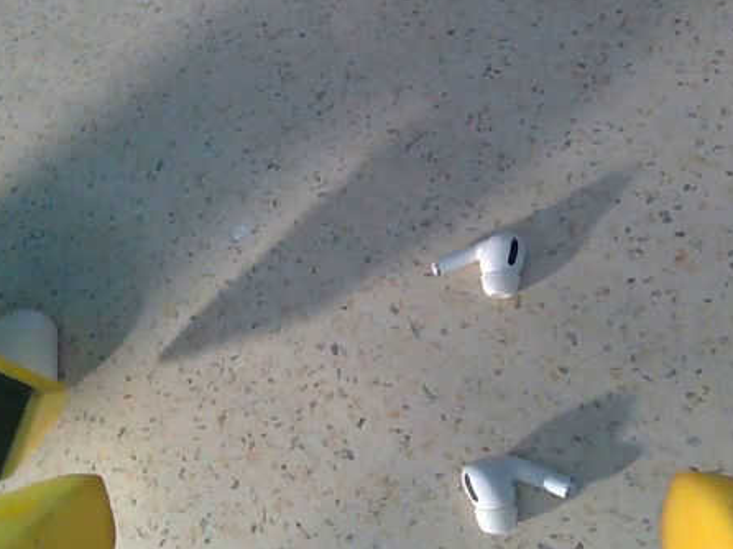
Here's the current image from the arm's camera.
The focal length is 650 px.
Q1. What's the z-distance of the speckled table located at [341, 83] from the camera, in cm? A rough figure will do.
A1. ~29 cm

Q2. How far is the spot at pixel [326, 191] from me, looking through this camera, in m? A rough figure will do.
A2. ~0.27 m

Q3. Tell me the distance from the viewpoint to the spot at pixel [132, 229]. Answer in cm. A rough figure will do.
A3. ~30 cm

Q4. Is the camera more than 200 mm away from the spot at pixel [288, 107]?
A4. yes

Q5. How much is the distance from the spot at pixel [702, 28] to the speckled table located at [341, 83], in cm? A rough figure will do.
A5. ~15 cm

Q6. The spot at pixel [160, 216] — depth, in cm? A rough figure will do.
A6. ~30 cm

